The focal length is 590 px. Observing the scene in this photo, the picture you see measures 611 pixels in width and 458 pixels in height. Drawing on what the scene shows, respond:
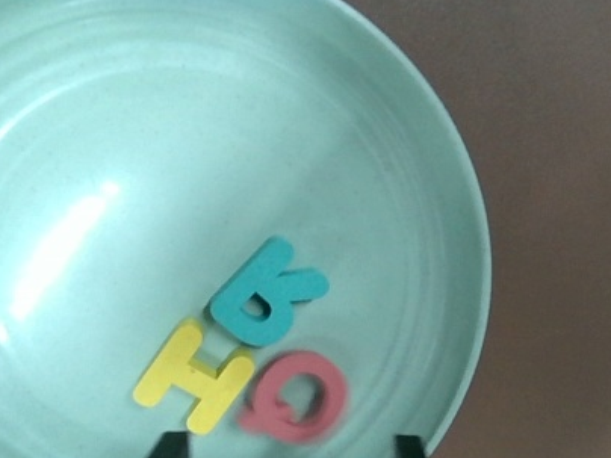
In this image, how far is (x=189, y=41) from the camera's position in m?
0.18

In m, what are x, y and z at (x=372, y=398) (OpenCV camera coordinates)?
(0.024, 0.060, 0.205)

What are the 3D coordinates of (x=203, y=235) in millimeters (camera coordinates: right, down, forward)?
(-33, 2, 191)

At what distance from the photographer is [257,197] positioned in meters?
0.19

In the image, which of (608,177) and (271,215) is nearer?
(271,215)

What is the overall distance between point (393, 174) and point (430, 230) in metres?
0.02

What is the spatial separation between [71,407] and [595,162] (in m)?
0.20

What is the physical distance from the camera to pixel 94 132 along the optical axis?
0.18 m

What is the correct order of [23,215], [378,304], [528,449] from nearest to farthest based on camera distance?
[23,215] → [378,304] → [528,449]

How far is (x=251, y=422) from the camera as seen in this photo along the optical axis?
200mm

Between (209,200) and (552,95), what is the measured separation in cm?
12.4

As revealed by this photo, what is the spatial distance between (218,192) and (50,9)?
0.223 feet

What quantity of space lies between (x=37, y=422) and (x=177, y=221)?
8.1cm

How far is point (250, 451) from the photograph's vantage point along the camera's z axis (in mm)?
206

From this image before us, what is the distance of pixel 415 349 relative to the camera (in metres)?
0.20

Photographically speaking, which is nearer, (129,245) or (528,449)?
(129,245)

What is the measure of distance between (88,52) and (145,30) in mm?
18

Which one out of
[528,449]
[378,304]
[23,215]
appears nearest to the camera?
[23,215]

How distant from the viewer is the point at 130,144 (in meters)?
0.18

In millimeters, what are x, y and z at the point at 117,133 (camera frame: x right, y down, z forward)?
(-57, -29, 181)

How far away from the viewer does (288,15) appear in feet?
0.55

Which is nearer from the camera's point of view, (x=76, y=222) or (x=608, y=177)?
(x=76, y=222)

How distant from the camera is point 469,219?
0.18 meters
